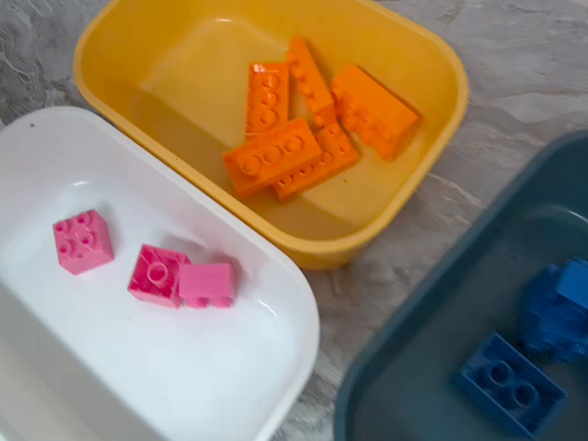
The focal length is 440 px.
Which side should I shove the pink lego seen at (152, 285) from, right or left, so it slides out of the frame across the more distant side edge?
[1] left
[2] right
[1] left
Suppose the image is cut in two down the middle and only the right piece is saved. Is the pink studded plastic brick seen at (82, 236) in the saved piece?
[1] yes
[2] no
[2] no
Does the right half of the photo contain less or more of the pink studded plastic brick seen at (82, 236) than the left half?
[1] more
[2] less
[2] less
